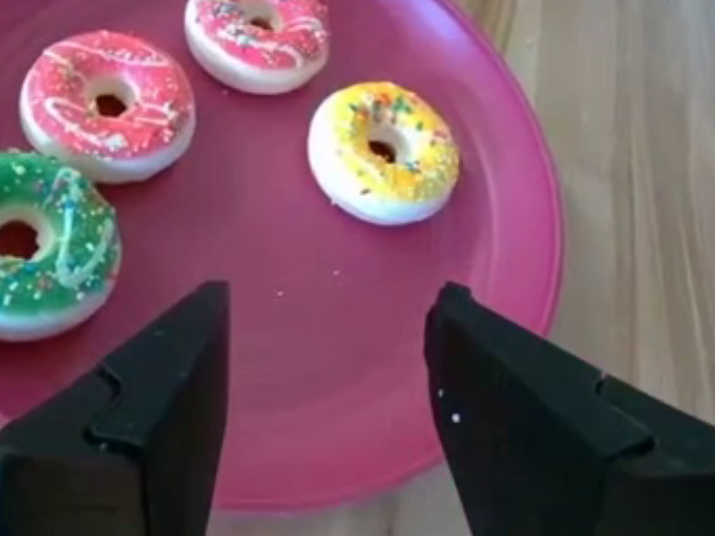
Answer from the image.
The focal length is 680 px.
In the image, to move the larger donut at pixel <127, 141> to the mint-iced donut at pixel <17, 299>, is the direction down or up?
down
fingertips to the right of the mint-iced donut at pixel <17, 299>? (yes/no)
yes
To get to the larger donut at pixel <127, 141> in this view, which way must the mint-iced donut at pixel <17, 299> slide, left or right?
right
